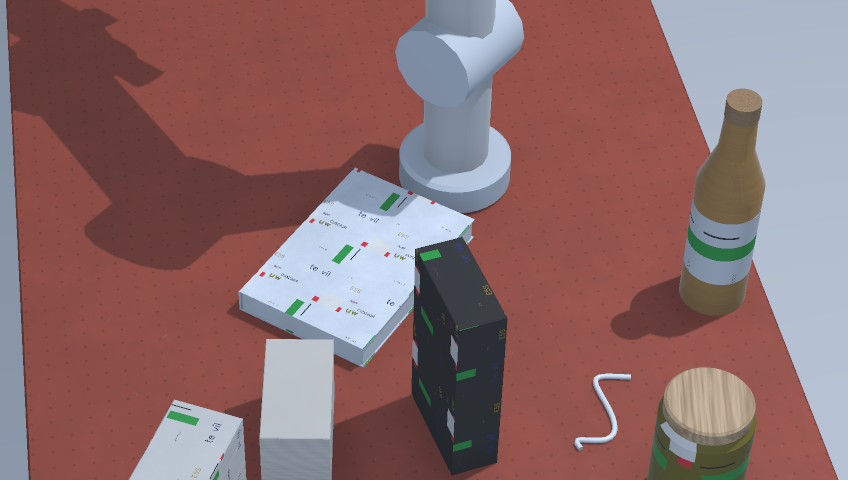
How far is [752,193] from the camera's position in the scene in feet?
5.941

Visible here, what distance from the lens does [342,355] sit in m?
1.862

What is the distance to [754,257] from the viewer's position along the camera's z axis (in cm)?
295.9

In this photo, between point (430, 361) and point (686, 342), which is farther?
point (686, 342)

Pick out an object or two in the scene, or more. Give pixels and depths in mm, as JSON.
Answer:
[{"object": "box", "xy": [457, 354], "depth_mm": 1664}]

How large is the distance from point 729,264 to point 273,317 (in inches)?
15.99

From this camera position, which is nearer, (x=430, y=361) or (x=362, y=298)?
(x=430, y=361)

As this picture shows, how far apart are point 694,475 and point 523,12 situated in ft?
2.263

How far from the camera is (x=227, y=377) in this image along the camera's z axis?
1.842 m

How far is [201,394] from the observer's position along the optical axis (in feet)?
5.997

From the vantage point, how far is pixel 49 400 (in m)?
1.819

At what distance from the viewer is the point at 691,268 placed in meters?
1.885

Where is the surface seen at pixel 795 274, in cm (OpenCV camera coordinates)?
(51.6, 4.8, 293.7)

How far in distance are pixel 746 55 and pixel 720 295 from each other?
1442 mm

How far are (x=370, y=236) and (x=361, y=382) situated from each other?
0.521 feet

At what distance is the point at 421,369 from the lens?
1780mm

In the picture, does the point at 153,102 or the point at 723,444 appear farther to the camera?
the point at 153,102

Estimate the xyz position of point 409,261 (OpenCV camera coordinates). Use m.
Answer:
(-0.013, 0.019, 1.915)
